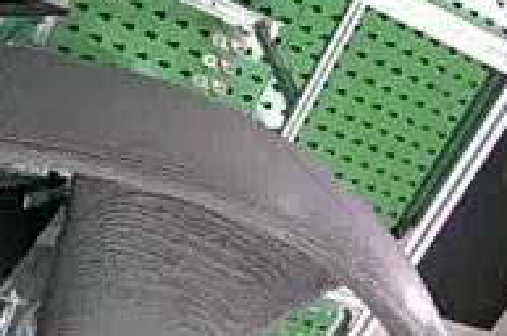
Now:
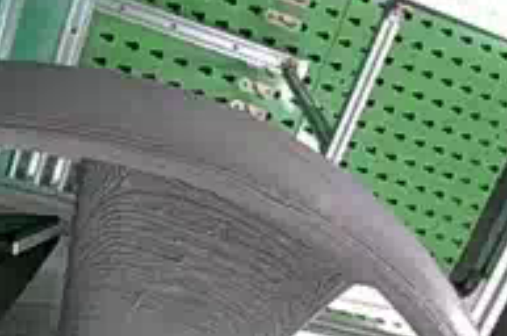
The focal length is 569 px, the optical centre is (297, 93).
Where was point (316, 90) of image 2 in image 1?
[285, 50]
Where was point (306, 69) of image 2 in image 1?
[277, 30]
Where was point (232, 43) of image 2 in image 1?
[210, 1]
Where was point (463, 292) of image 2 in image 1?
[395, 237]
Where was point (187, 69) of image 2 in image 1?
[165, 21]
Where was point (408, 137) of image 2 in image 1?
[366, 101]
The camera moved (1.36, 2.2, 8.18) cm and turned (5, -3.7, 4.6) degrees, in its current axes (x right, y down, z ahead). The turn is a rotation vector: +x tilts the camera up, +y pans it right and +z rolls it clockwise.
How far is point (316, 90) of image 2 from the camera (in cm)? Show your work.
Match in image 1: (285, 50)
Lens distortion: small
With the camera's turn undone = (285, 50) rotated by (-5, 3.7, -4.6) degrees = (320, 99)
Shift in y = 99 − 90 = 9 px, too small to triangulate
Depth by eye ≈ 119.3 cm
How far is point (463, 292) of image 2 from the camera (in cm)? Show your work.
Match in image 1: (395, 237)
Lens distortion: small
With the camera's turn undone = (395, 237) rotated by (-5, 3.7, -4.6) degrees = (450, 283)
Shift in x = 450 − 463 = -13 px
Pixels from centre = 450 − 297 = 153 px
Depth = (focal length × move right − pixels from centre × move ahead) ÷ shift = (569 × 1.36 − 153 × 8.18) ÷ (-13) = (773.84 − 1251.54) ÷ (-13) = -477.7 ÷ (-13) = 36.7 cm
